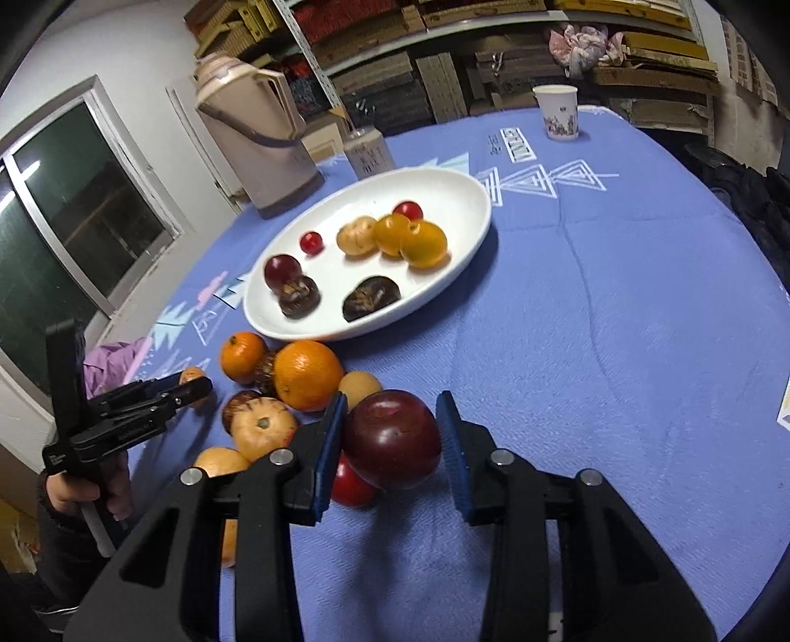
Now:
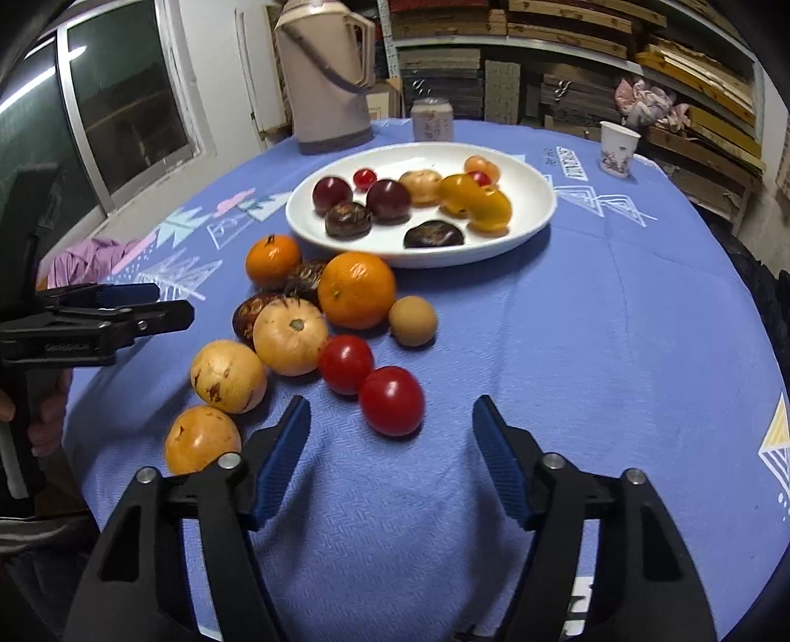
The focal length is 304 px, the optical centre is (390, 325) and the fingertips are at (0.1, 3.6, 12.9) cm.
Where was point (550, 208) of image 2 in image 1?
[485, 217]
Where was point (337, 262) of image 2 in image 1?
[281, 359]
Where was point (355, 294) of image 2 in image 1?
[300, 388]
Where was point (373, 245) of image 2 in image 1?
[316, 325]
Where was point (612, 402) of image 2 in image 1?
[585, 426]
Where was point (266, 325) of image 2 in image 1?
[238, 430]
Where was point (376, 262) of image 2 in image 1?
[315, 348]
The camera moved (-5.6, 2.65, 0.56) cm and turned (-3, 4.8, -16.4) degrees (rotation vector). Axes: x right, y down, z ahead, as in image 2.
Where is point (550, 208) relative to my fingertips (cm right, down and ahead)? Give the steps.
Match in image 1: (485, 217)
Lens distortion: too large to triangulate
Depth by eye: about 21.0 cm
Right of the camera: about 13.1 cm
Down from the camera: about -9.6 cm
From the fingertips = (right, down, depth) - fingertips = (13.1, -9.6, 21.0) - (0.1, 3.6, 12.9) = (13.0, -13.2, 8.1) cm
If I closed now, would that point be between the fingertips? no
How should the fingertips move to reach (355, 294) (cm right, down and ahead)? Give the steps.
Match in image 1: (300, 388)
Lens distortion: small
With the camera's turn undone = (300, 388) rotated by (3, -4.8, 16.4) degrees = (260, 341)
Disparity in x = 260 - 355 = -95 px
Pixels from centre = 260 - 390 = -130 px
Depth = (focal length * move right - pixels from centre * move ahead) / disparity = (304 * (-5.6) - (-130) * 0.56) / (-95) = (-1702.4 - (-72.8)) / (-95) = -1629.6 / (-95) = 17.2 cm
Right of the camera = (x - centre x) * depth / focal length = (355 - 390) * 17.2 / 304 = -2.0 cm
Down from the camera = (y - centre y) * depth / focal length = (294 - 325) * 17.2 / 304 = -1.8 cm
From the fingertips = (right, down, depth) - fingertips = (-2.0, -1.8, 17.2) - (0.1, 3.6, 12.9) = (-2.1, -5.4, 4.3) cm
If I closed now, would that point be between the fingertips? no
